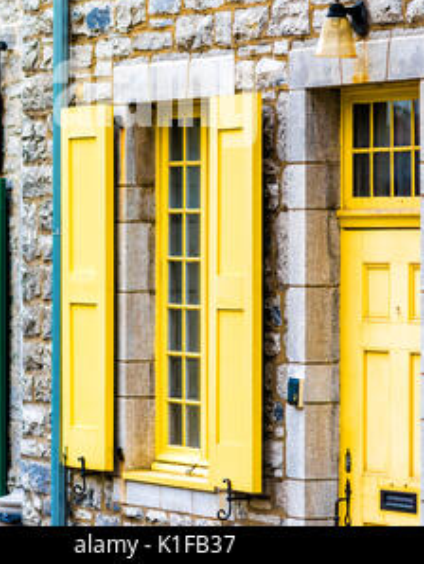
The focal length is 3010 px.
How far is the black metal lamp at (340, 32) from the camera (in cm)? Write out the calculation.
Edge pixels: (338, 0), (338, 59)
True size ≈ 25.8 cm
Size in pixels = 59 - 0 = 59 px
Depth = focal length × true size / size in pixels = 3010 × 25.8 / 59 = 1316.2 cm
